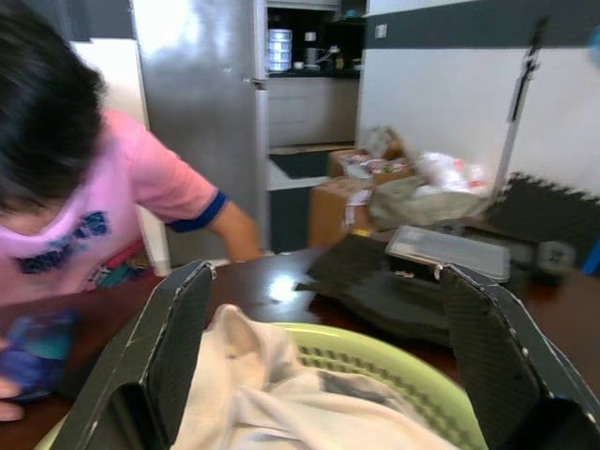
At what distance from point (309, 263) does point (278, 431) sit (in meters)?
0.378

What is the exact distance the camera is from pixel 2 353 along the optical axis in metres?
0.341

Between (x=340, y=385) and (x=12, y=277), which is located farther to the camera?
(x=12, y=277)

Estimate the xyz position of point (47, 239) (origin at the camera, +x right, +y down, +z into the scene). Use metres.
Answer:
(-0.334, 0.022, 0.492)

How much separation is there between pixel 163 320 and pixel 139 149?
0.546 meters

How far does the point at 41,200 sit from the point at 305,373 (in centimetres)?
34.5

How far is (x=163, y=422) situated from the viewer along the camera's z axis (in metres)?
0.072

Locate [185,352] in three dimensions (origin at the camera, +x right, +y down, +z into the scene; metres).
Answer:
(-0.026, 0.029, 0.084)

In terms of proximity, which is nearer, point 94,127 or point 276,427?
point 276,427

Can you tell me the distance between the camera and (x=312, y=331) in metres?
0.321

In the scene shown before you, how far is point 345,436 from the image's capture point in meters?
0.189

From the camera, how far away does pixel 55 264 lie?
53.6cm

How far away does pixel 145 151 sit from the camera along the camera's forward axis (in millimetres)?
570

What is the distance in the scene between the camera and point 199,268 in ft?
0.335

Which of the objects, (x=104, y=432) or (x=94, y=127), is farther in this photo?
(x=94, y=127)

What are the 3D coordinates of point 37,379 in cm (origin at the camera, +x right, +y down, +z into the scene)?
(-23.3, 13.7, 33.1)

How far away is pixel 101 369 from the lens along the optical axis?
0.068m

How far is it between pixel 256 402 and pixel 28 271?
18.61 inches

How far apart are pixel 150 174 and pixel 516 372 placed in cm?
58.5

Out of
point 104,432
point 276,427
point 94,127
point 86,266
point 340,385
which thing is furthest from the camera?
point 86,266

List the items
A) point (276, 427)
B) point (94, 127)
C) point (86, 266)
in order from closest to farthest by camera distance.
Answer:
point (276, 427)
point (94, 127)
point (86, 266)

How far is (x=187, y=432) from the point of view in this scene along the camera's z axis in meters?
0.207

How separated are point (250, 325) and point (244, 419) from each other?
0.075 metres
